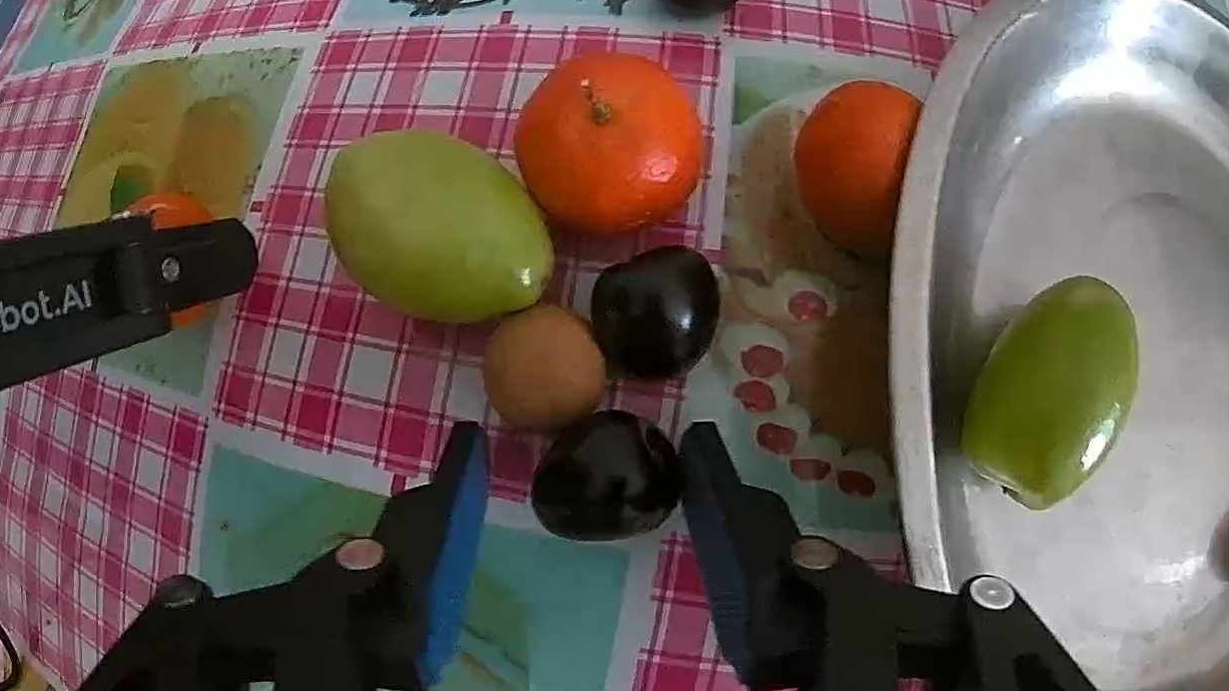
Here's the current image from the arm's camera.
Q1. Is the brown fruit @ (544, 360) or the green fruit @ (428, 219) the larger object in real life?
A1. The green fruit.

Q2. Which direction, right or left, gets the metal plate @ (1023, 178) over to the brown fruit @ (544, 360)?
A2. Left.

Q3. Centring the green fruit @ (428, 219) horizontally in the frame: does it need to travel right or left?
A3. Right.

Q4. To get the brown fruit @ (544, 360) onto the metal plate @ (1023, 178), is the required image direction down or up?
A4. Up.

